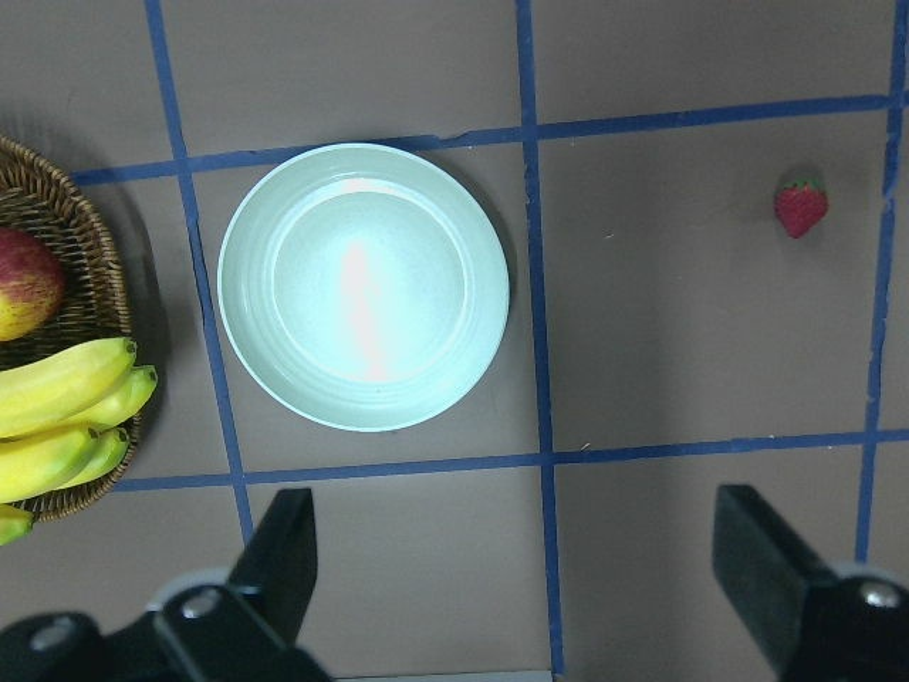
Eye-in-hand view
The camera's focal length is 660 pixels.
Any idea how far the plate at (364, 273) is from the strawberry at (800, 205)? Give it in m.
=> 0.289 m
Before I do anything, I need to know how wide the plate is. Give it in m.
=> 0.196 m
